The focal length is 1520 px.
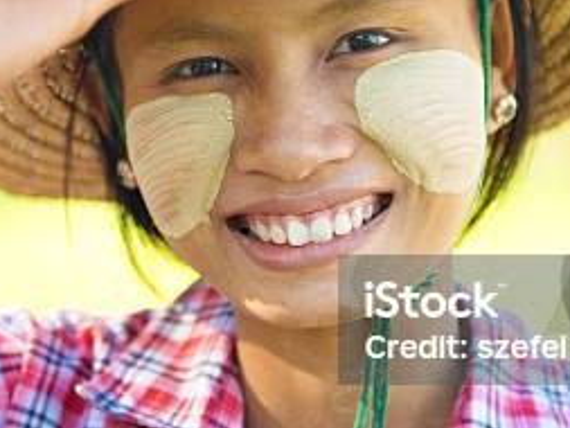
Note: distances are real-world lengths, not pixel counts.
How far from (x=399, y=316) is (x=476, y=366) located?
0.13 metres

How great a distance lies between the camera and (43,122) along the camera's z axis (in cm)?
204

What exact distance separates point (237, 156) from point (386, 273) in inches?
8.6

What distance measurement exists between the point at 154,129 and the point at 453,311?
1.54ft

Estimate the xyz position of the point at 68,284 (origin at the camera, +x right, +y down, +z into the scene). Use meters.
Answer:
(-0.69, 0.23, 4.81)

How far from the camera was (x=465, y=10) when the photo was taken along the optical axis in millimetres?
1713

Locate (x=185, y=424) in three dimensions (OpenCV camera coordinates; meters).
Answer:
(-0.12, 0.25, 1.78)

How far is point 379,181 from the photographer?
1623 mm

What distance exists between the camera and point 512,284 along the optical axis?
6.95 feet

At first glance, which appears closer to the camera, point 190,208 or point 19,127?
point 190,208

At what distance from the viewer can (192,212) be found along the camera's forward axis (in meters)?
1.65

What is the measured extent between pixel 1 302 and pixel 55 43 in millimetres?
3386

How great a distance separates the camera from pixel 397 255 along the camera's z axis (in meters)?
1.67

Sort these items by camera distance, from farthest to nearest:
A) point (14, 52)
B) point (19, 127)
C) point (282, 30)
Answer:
1. point (19, 127)
2. point (282, 30)
3. point (14, 52)

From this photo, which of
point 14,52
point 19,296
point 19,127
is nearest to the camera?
point 14,52

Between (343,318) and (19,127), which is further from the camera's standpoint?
(19,127)

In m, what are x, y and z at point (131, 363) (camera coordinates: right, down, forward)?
(-0.19, 0.18, 1.86)

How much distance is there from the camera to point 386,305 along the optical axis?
1.72 meters

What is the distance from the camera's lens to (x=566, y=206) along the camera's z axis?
5552 millimetres

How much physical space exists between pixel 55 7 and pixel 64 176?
87 cm

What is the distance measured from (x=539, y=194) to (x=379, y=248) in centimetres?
416

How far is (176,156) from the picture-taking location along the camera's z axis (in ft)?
5.37

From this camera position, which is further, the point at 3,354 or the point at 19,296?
the point at 19,296
